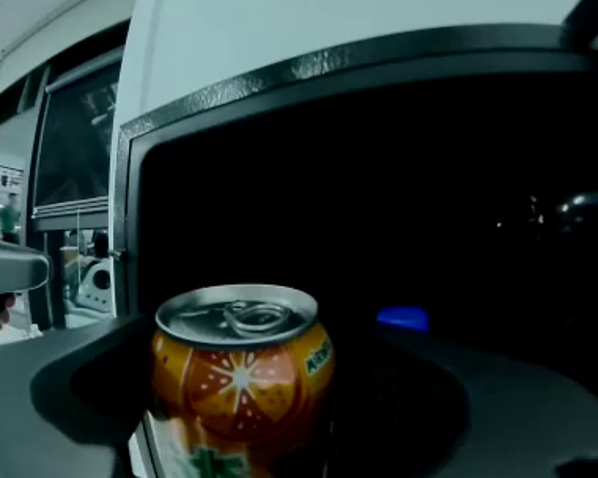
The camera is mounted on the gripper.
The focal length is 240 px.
Which one is less deep in the scene, the spot at (181,16) or the spot at (41,220)? -> the spot at (181,16)
Quick one: depth of the spot at (351,74), in mm? A rough figure will do. -> around 104 mm
At what distance from the camera does the spot at (394,79) appear, in mm? A rough figure will do. -> around 100 mm
Which is the closer of the two, the spot at (65,154) or the spot at (194,65)? -> the spot at (194,65)
what depth is the spot at (409,74) at
[mm] A rough figure will do. -> around 98 mm
